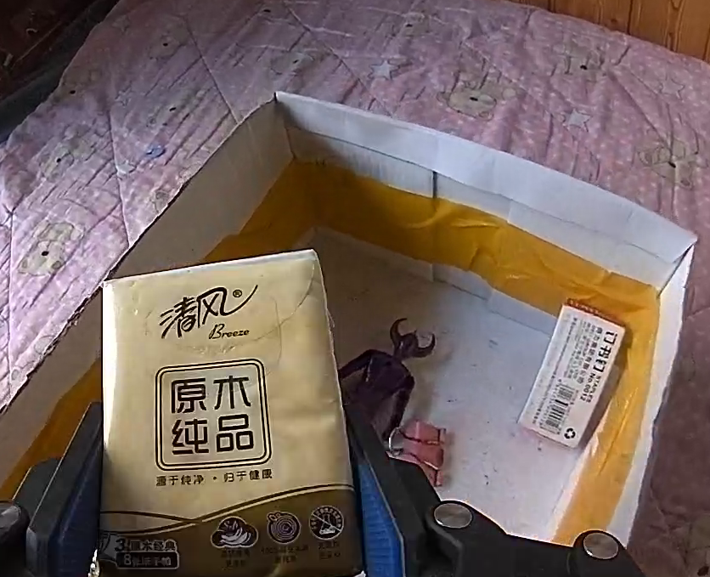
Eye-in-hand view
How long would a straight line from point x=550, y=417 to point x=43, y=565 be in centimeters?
25.2 centimeters
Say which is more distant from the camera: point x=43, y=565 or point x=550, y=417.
point x=550, y=417
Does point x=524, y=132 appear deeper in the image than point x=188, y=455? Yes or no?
yes
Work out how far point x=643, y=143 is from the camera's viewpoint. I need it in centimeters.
37.7 centimeters
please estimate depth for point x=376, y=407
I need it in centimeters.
28.2 centimeters
